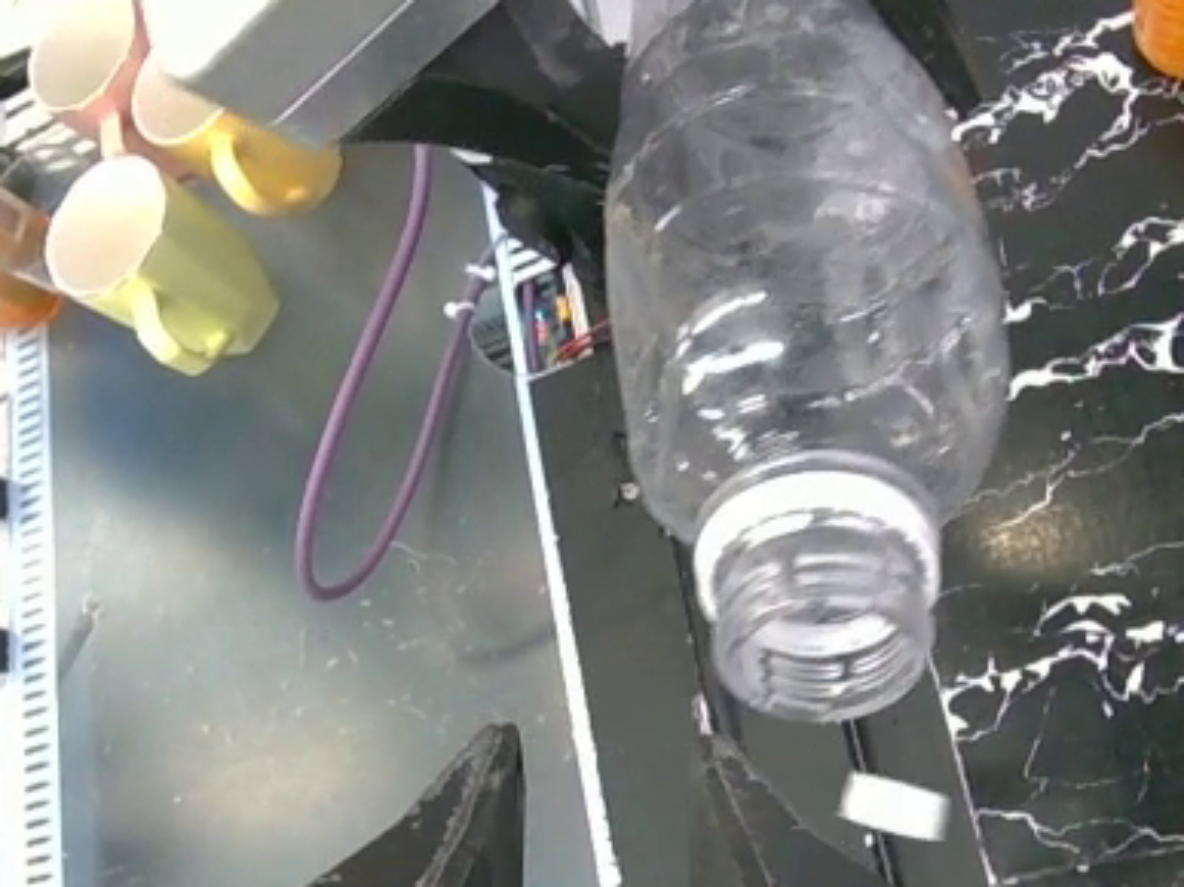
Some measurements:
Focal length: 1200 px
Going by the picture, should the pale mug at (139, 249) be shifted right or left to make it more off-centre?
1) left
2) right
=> 1
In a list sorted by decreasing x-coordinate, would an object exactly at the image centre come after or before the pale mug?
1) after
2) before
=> 2
